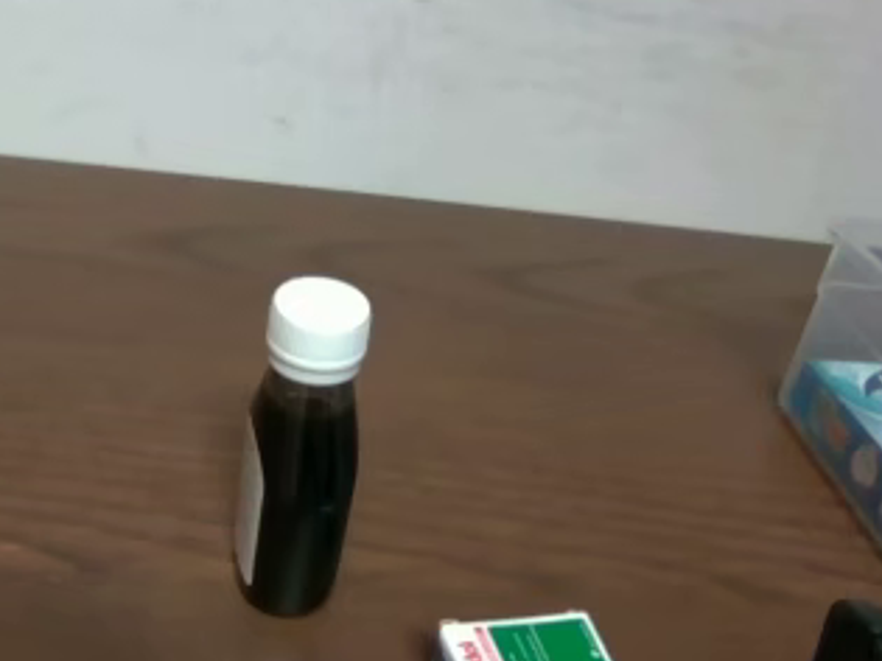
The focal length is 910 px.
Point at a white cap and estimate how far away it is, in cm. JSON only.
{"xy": [317, 326], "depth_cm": 25.8}
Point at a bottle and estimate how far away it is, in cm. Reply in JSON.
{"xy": [301, 463], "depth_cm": 27.6}
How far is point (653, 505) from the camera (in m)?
0.39
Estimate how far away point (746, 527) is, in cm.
38.4
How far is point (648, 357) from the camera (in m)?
0.49
